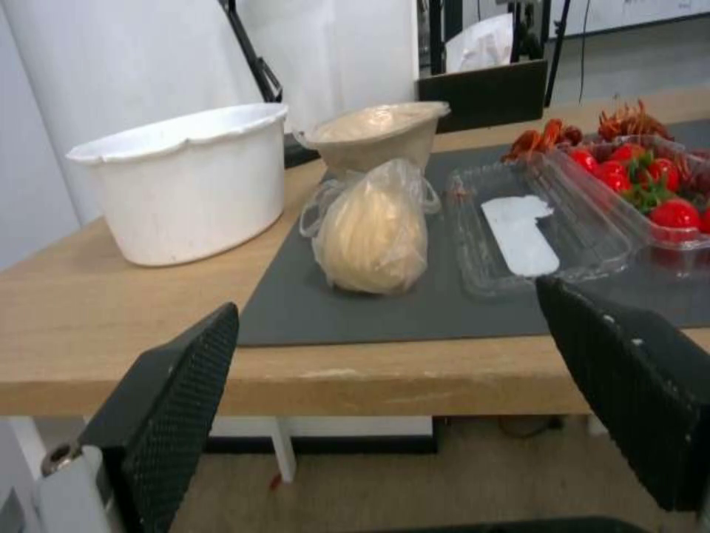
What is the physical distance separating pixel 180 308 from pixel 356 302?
0.153 meters

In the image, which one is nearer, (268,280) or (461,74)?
(268,280)

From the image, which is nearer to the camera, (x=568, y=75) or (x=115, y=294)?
(x=115, y=294)

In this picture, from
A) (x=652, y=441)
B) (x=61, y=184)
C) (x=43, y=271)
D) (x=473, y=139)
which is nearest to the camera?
(x=652, y=441)

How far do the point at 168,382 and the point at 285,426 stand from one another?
3.509 feet

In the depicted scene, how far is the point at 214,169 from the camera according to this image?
0.335 m

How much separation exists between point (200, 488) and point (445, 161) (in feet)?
3.426

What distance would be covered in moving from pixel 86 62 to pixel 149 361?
0.996 m

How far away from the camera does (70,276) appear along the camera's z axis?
0.388 meters

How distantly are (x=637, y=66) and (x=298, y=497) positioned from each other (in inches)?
112.77

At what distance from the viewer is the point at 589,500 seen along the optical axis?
92.0 cm

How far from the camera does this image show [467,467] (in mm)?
1033

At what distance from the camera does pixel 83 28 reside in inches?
31.15

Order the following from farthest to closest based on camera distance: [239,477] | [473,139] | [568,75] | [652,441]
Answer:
[568,75]
[239,477]
[473,139]
[652,441]

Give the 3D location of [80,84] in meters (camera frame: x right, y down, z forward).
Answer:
(-0.643, -0.326, 0.833)

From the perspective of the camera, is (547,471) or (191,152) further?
(547,471)

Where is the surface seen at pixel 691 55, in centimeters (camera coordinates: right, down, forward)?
(218.8, -104.3, 231.5)

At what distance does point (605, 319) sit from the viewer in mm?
85

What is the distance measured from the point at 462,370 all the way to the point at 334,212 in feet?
0.406

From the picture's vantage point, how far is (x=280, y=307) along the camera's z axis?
0.273 meters

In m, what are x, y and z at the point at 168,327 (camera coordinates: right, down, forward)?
(-0.146, 0.034, 0.280)

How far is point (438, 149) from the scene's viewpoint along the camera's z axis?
1.916 feet

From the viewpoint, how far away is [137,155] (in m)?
0.308
